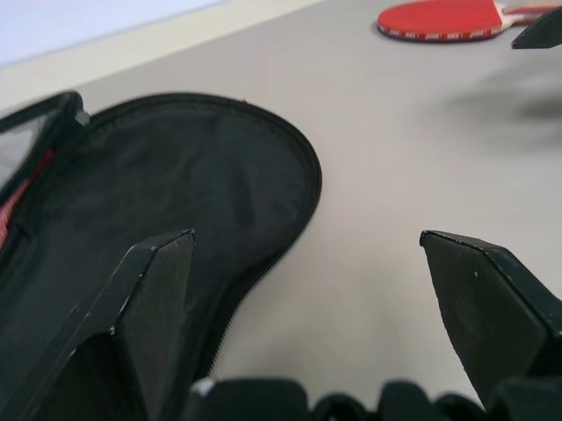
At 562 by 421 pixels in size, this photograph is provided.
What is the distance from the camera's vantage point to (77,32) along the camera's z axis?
53.0 cm

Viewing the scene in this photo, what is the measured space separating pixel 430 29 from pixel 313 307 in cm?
37.5

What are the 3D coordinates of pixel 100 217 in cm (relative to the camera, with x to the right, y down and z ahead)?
(-10.6, 0.2, 20.4)

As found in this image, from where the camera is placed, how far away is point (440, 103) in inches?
11.18

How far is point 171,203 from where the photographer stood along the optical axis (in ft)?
0.704

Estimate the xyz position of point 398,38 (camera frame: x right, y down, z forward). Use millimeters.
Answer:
(137, -206, 400)

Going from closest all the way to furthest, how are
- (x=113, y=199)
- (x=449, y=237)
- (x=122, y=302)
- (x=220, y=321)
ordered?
(x=122, y=302) → (x=449, y=237) → (x=220, y=321) → (x=113, y=199)

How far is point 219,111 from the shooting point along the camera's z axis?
28.7 centimetres

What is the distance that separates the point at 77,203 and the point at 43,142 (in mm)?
46

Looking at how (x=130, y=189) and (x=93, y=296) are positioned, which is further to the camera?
(x=130, y=189)

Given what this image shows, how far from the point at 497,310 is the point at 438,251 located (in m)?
0.028

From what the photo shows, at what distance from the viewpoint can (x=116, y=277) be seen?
0.066 metres

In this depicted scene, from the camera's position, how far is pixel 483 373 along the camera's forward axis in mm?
73

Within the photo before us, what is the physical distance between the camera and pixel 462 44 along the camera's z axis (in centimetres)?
36.8

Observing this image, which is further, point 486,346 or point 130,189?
point 130,189

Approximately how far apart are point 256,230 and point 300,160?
70 millimetres

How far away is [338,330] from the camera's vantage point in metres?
0.151

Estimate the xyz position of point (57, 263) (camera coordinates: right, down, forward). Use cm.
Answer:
(-11.8, 2.6, 18.2)

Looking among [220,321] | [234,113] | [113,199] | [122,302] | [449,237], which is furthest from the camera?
[234,113]

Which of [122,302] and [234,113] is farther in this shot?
[234,113]

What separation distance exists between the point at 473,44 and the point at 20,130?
1.385 feet

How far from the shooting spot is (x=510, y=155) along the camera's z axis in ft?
0.757
